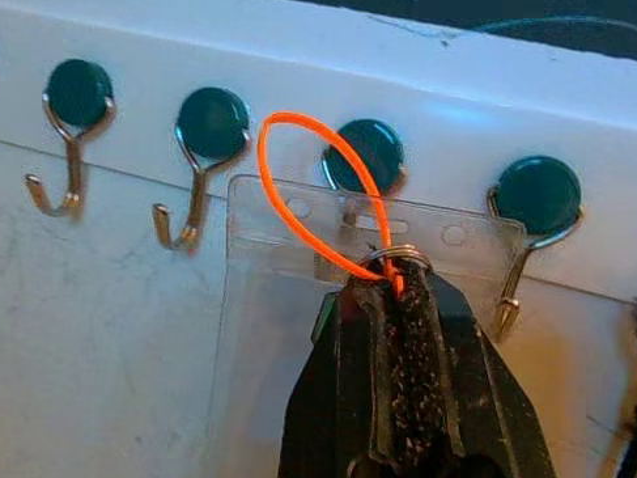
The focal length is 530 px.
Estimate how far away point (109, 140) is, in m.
0.180
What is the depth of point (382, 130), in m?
0.153
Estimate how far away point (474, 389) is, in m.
0.075
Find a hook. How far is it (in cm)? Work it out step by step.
Position in the image: (211, 126)
Endpoints: (180, 248), (224, 91)
Apparent span = sqrt((224 - 180)^2 + (248 - 91)^2) = 163 px
Actual span ≈ 5.5 cm
Distance from the camera = focal length * actual span / apparent span = 530 * 5.5 / 163 = 17.9 cm
